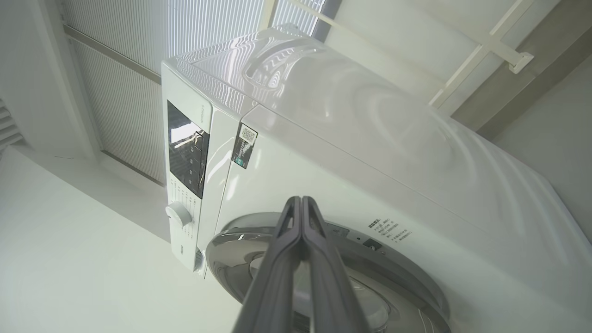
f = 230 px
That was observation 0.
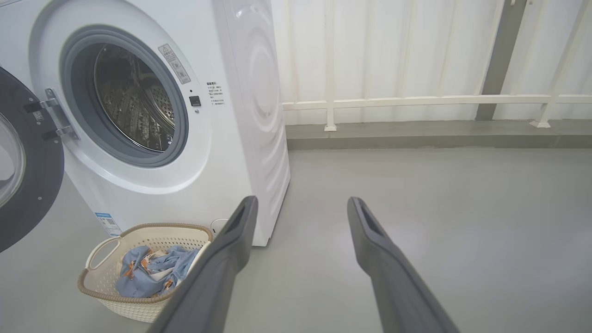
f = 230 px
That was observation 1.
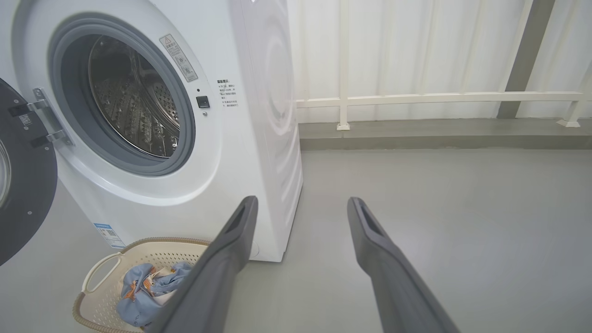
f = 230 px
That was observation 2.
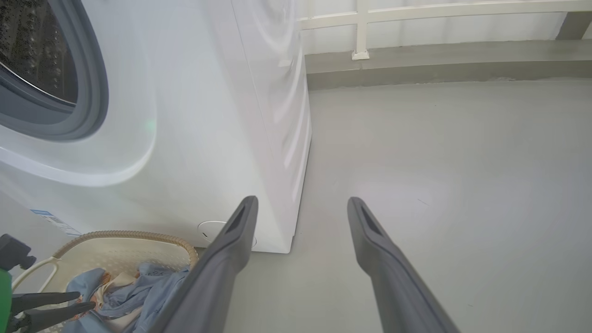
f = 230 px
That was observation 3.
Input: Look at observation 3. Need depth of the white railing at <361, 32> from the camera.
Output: Its depth is about 36 inches.
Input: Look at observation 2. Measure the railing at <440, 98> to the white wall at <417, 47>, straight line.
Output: Roughly 11 inches in a straight line.
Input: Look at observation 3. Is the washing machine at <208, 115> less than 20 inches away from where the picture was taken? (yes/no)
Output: Yes
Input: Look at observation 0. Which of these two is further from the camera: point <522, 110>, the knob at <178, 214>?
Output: point <522, 110>
